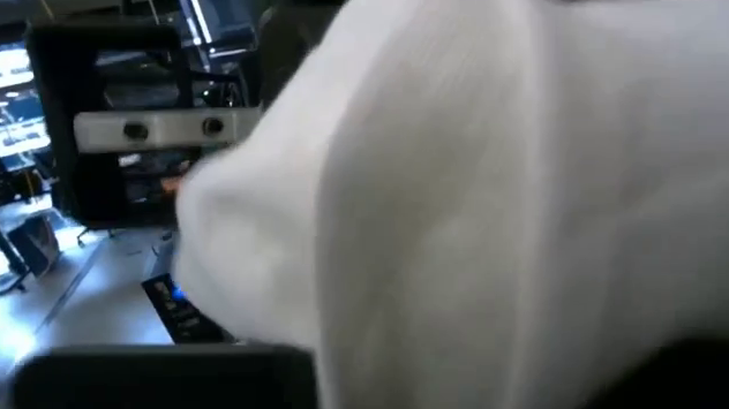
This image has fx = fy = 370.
1. Range to the surface at [222, 130]?
~12.1 cm
2. What's the camera depth reading for the surface at [95, 115]?
~10.6 cm
3. Find the depth of the surface at [134, 197].
~12.0 cm
4. Is the surface at [170, 315] set back farther from the camera than the surface at [160, 128]? True or false?
true
5. For the log: distance between the surface at [170, 315] and the surface at [147, 83]?
~204.7 cm
6. Determine whether the surface at [128, 216] is positioned at a distance of less than 9 cm from the camera. True or false?
false
